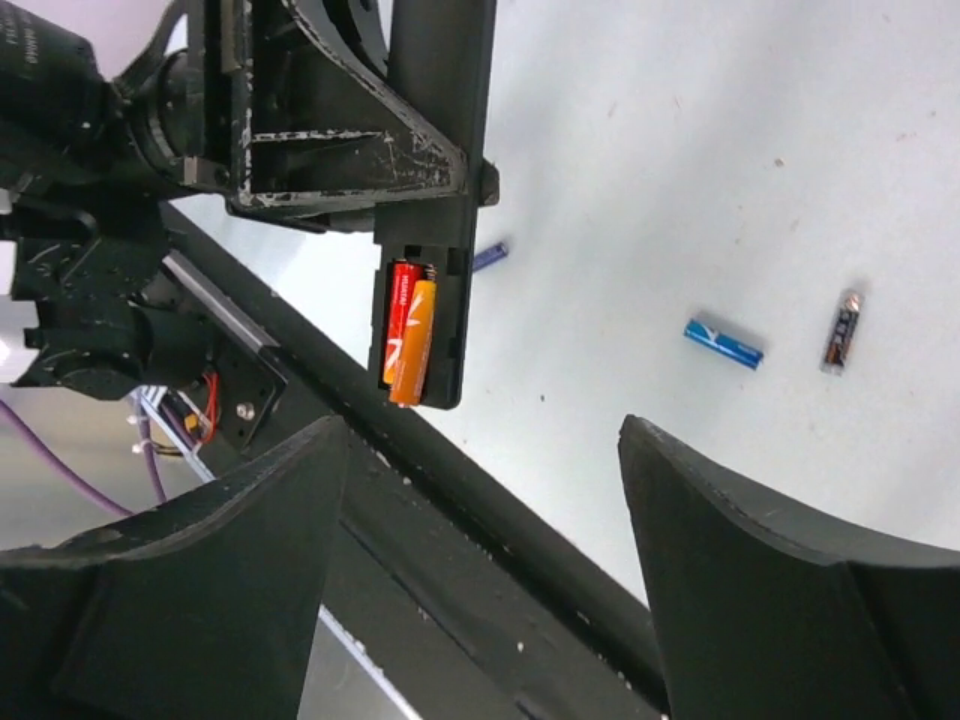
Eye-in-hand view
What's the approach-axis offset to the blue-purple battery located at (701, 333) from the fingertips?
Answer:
Roughly 13.6 cm.
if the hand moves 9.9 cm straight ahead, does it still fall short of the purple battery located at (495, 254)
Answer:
Yes.
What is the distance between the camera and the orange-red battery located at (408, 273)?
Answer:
Around 20.4 cm.
